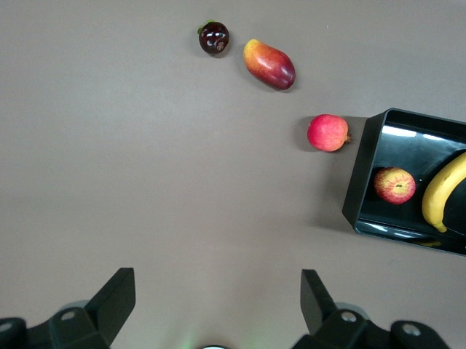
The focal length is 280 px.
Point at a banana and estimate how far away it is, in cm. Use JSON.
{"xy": [450, 176], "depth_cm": 57.8}
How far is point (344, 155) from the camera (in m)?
0.619
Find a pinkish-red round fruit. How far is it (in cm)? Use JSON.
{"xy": [328, 131], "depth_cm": 54.4}
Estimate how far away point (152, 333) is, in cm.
70.1
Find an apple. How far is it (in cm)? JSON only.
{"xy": [394, 183], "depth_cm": 55.8}
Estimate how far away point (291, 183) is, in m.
0.631
